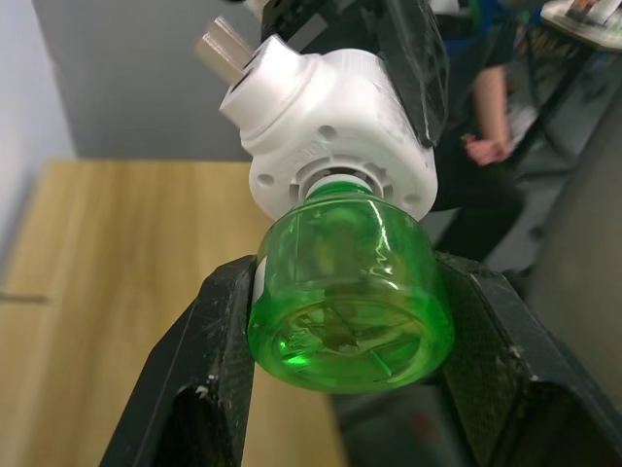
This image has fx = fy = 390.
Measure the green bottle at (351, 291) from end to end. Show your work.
Actual size: about 4.8 cm
Edges: (351, 180), (351, 392)
Size in pixels = 392 - 180 = 212 px
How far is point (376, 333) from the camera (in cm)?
7.5
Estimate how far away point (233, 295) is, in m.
0.07
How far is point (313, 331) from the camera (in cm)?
7.4
